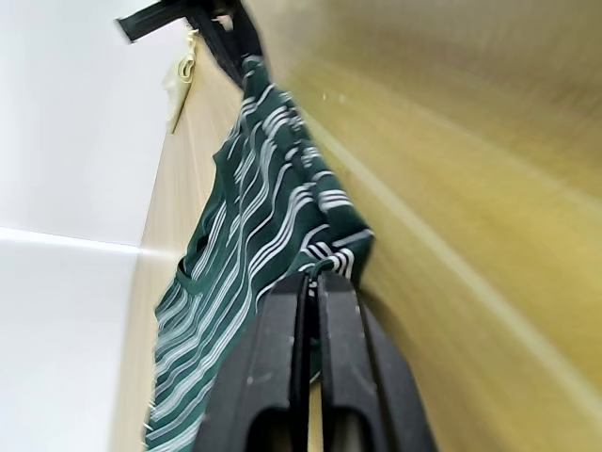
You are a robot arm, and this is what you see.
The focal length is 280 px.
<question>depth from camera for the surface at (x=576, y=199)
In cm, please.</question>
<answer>7.3 cm</answer>
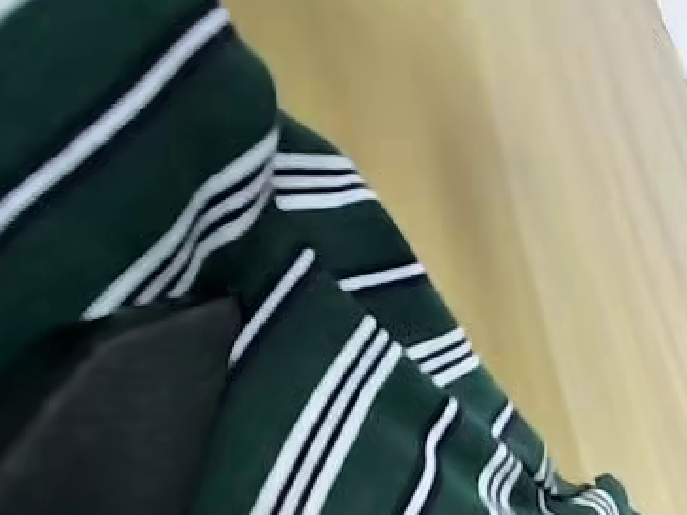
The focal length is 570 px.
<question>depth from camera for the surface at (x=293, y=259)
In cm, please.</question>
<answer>12.1 cm</answer>
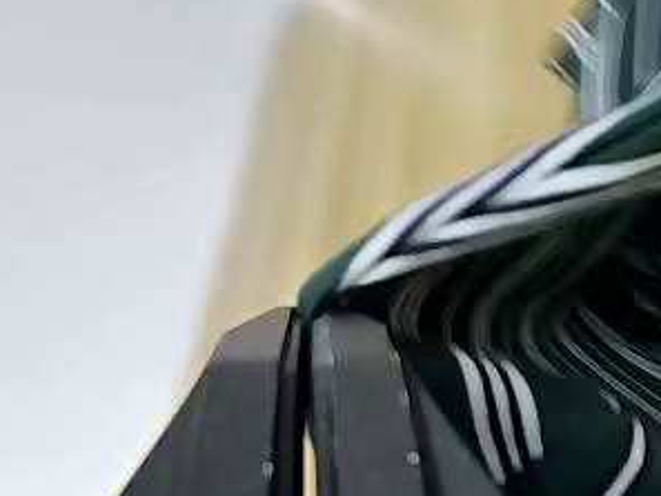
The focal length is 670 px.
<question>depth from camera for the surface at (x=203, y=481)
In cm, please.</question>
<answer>6.3 cm</answer>
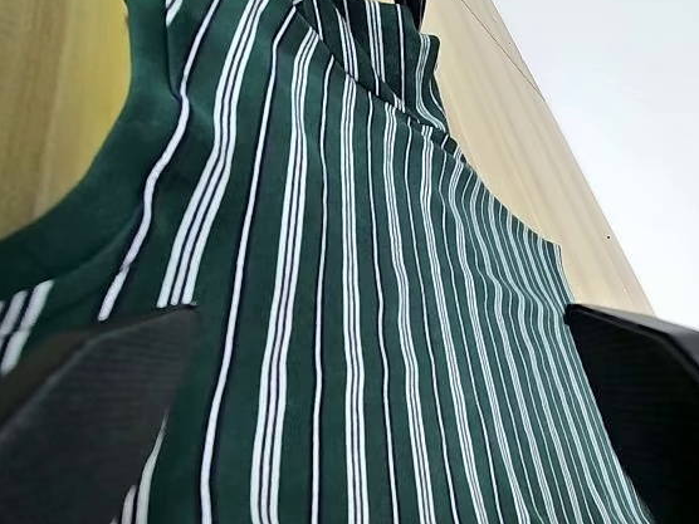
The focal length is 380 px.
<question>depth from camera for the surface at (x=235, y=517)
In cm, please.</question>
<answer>11.6 cm</answer>
